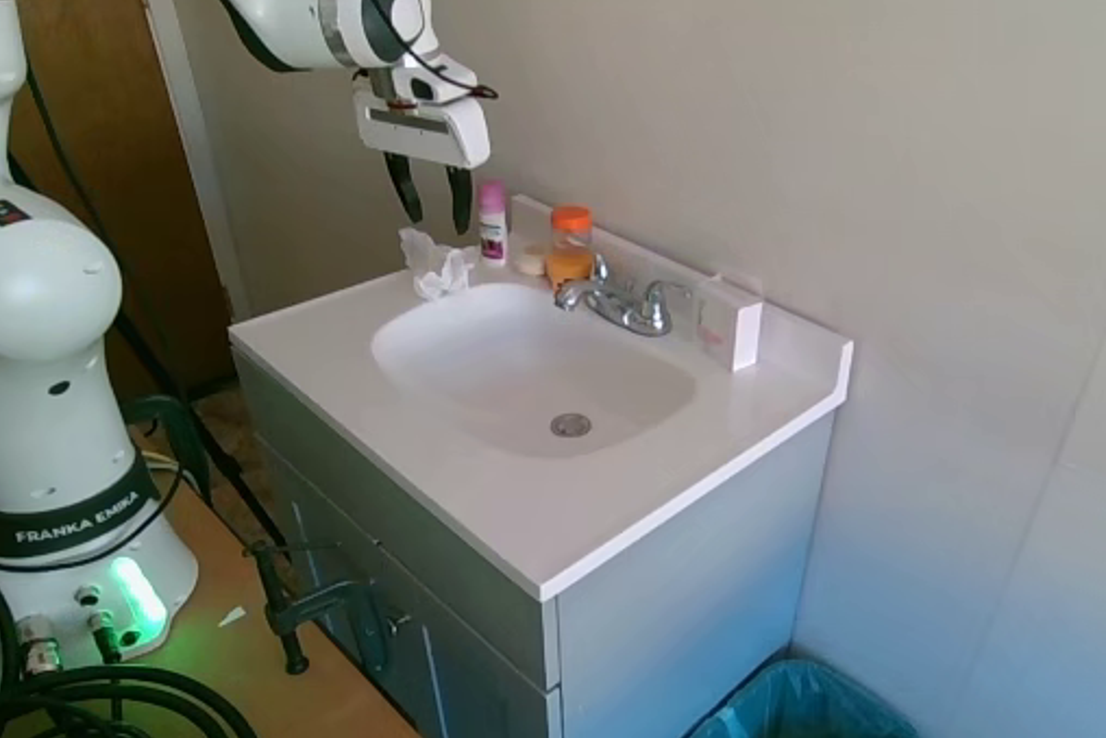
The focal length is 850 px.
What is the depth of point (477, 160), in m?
1.012
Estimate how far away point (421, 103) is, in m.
0.985
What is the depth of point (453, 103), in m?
0.978
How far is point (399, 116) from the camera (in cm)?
103.6
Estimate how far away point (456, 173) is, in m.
1.040
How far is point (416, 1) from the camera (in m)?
0.906
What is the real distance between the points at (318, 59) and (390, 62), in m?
0.074
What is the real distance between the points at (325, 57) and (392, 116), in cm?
15.8
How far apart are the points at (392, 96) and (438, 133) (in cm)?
6.3
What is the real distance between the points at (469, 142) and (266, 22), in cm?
23.3
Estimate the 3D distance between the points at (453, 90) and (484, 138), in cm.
6.5
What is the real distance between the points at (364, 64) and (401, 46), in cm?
4.4
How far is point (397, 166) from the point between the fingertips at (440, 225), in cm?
8.9
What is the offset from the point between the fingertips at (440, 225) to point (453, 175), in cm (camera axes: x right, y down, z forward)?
3.7, -4.2, -8.3
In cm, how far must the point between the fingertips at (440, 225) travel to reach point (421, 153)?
10.7
